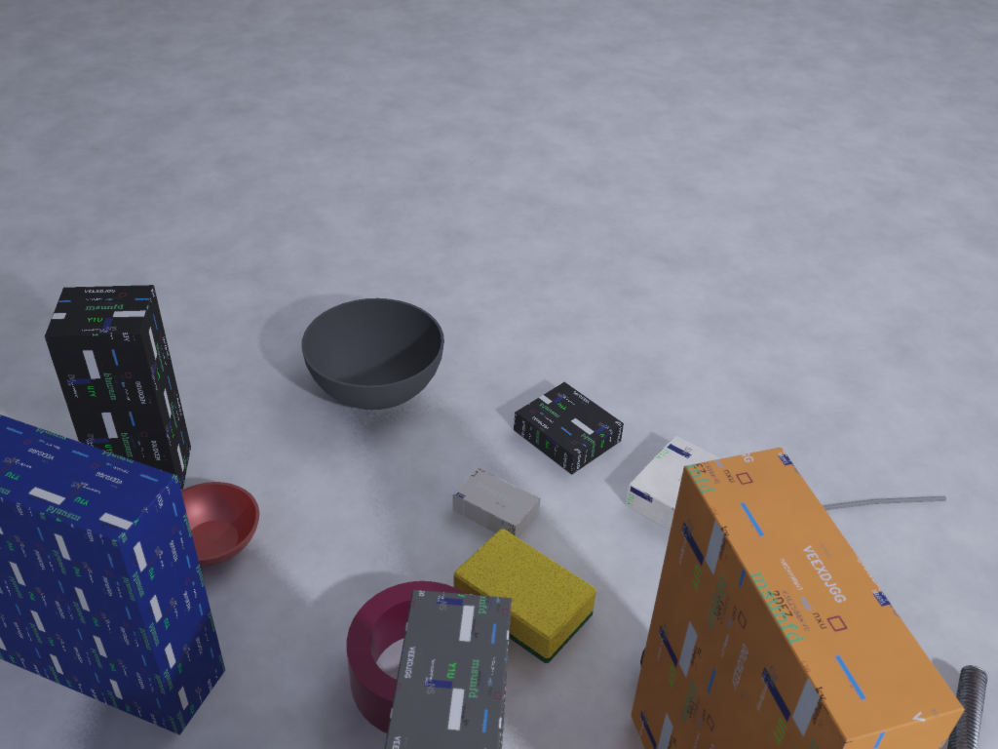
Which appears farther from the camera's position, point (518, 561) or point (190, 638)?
point (518, 561)

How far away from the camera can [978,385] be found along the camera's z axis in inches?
43.48

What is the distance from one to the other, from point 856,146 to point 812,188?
0.154 meters

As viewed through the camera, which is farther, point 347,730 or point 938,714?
point 347,730

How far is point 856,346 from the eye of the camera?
1149mm

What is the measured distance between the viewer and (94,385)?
2.795 feet

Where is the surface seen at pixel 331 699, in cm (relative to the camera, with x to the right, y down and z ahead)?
(-12.9, 25.1, 79.7)

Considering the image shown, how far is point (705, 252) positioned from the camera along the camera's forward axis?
1.282 m

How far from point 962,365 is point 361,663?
745mm

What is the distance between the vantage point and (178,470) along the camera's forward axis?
0.940 meters

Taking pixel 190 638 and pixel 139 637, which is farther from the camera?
pixel 190 638

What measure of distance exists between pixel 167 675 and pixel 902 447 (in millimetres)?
718

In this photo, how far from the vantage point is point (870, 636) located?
0.525m

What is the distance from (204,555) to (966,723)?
2.043ft

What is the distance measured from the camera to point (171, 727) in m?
0.766

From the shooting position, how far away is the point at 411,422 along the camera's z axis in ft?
3.390

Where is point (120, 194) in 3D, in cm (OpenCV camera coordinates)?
(-49.2, -23.4, 134.0)
